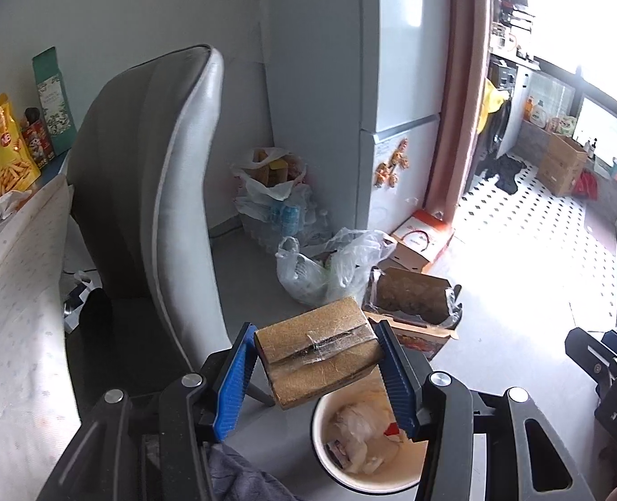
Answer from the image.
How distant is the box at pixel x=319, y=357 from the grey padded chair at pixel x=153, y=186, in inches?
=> approx 7.2 in
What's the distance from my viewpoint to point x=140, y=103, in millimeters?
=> About 313 mm from the camera.
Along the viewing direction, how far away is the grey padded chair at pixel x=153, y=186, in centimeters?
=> It's 19.3 cm away.
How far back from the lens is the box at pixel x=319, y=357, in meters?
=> Looks like 0.097 m.
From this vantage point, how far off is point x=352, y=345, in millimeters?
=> 101 mm.
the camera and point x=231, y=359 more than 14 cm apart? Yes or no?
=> no
